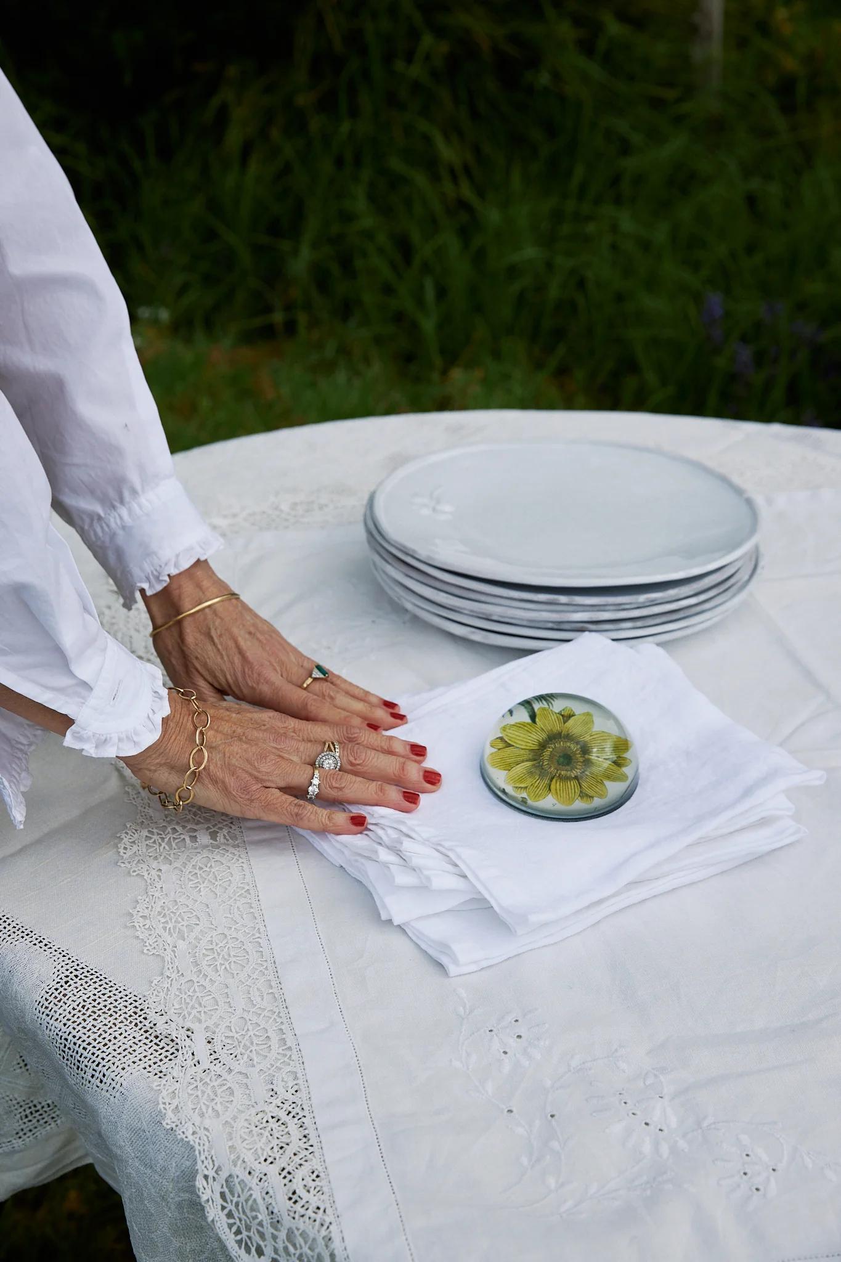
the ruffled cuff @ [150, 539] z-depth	1056 mm
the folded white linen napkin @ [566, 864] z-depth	859 mm
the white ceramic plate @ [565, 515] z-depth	1145 mm
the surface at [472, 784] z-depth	933 mm
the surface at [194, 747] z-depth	933 mm
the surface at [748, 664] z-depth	1047 mm
